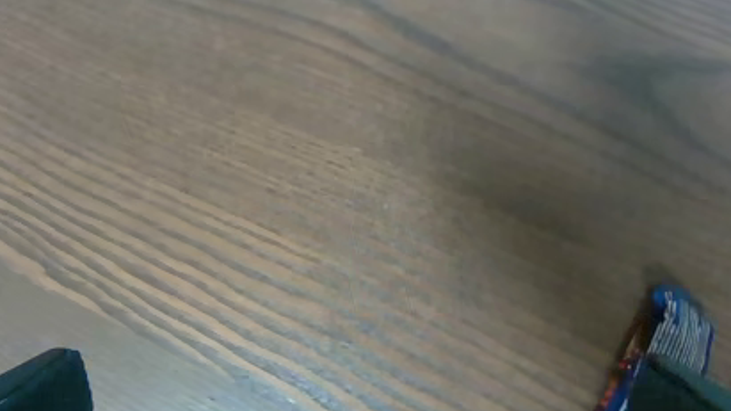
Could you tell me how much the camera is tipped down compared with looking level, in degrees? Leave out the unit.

73

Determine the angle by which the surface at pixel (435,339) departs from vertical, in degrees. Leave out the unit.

90

